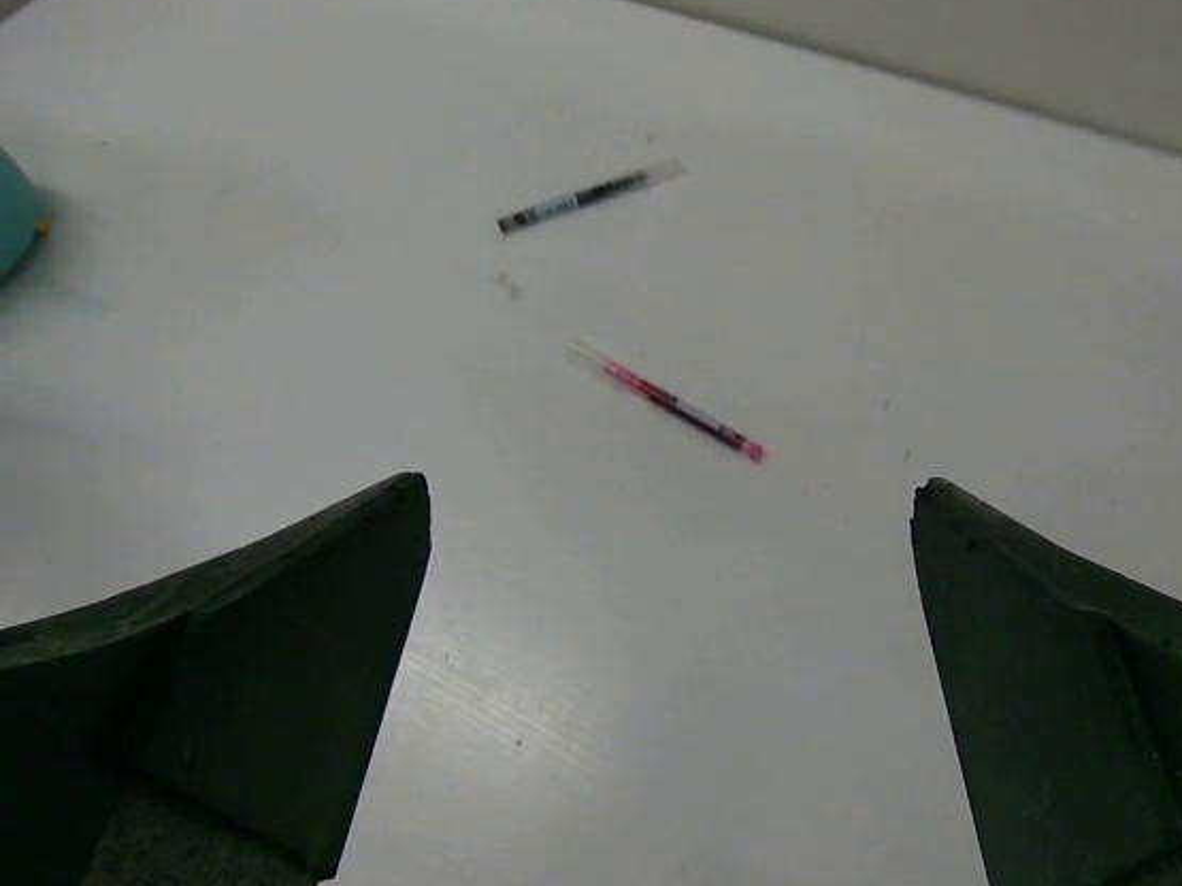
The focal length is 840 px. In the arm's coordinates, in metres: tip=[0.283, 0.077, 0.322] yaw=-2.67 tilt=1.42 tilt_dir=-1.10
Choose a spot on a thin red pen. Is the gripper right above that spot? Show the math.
Thin red pen: pixel (618, 371)
Spot straight below the gripper: (697, 752)
Offset right in the image ≈ -0.051 m
Offset up in the image ≈ 0.220 m
Image right, in the arm's axes = (cos(yaw), sin(yaw)) = (cos(-2.67), sin(-2.67)) = (-0.891, -0.454)
Image up, in the arm's axes = (-sin(yaw), cos(yaw)) = (0.454, -0.891)
Move = offset right * image right + offset up * image up = -0.051 * (-0.891, -0.454) + 0.220 * (0.454, -0.891) = (0.145, -0.173) m
Goal = tip + move = (0.283, 0.077) + (0.145, -0.173) = (0.428, -0.096) m
Distance to move = sqrt(0.145^2 + (-0.173)^2) = 0.226 m
Lined up (within 0.02 m)? 0.226 >= 0.02, so no
